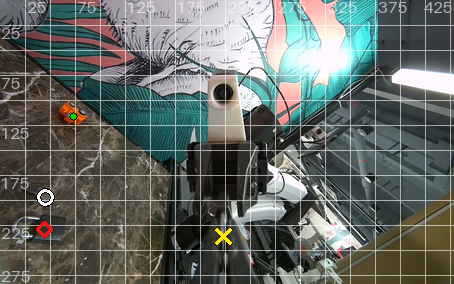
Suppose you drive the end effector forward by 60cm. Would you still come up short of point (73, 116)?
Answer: no
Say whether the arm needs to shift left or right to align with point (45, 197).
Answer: left
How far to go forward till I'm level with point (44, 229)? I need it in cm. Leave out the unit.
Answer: 8.0
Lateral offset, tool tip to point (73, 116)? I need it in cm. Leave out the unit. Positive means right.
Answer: -32.0
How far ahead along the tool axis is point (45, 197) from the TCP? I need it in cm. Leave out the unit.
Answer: 11.8
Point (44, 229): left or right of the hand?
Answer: left
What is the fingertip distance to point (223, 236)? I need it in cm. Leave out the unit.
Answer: 1.4
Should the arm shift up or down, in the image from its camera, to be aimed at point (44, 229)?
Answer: down
